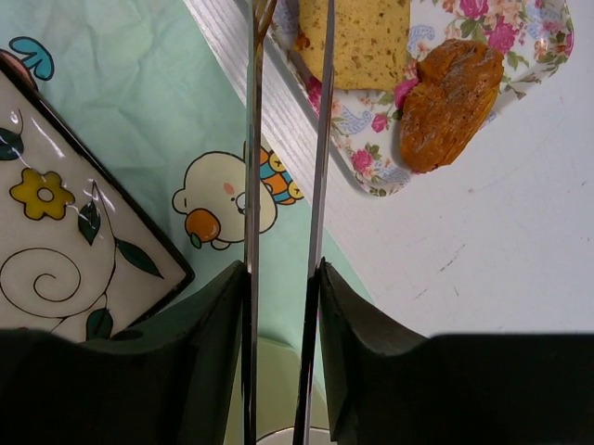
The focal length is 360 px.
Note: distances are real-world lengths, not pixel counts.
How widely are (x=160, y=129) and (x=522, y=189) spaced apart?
1.025ft

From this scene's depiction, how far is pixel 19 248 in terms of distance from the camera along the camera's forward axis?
0.740 feet

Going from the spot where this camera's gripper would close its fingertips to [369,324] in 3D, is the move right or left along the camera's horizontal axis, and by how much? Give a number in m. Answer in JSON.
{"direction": "right", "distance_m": 0.023}

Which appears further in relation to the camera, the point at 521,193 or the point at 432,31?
the point at 521,193

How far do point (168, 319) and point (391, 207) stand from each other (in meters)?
0.242

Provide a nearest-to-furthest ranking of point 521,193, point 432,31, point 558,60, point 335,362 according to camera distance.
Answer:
point 335,362
point 432,31
point 558,60
point 521,193

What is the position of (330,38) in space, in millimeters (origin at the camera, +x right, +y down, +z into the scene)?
(20, -116, 220)

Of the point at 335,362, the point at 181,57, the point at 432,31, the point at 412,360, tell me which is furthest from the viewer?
the point at 432,31

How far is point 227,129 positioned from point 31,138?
0.115m

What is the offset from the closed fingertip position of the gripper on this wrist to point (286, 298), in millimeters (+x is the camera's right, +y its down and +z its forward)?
(-3, 40, 144)

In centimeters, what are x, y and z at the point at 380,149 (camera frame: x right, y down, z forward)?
(6.4, -6.0, 28.0)

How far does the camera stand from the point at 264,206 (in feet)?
0.883

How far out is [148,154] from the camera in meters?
0.238

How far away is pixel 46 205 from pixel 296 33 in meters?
0.194

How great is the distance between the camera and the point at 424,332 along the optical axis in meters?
0.343

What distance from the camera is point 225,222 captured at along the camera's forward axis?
0.264 meters

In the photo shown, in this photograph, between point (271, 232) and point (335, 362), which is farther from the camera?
point (271, 232)

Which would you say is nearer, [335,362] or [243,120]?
[335,362]

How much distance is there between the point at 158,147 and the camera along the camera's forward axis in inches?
9.41

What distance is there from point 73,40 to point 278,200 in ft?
0.526

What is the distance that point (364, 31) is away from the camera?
231mm

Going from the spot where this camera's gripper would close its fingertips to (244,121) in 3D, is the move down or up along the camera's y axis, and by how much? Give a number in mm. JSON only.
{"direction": "up", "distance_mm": 90}

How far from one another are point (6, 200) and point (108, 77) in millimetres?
97

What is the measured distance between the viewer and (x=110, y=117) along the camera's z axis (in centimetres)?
22.7

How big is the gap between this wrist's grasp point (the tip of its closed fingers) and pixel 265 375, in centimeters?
12.3

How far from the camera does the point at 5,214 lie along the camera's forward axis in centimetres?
21.9

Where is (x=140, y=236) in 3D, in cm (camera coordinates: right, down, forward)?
(-10.2, 0.6, 23.6)
